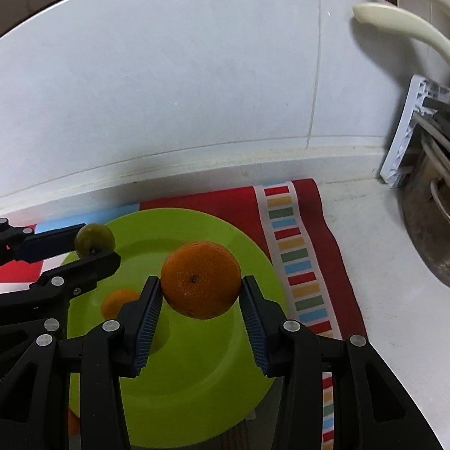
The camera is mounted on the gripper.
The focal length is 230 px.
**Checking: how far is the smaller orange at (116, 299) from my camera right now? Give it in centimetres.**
16.9

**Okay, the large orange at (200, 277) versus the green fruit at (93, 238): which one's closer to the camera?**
large orange

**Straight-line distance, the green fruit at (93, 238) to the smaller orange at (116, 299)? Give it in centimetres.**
6.0

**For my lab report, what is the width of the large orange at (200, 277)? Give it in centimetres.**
3.9

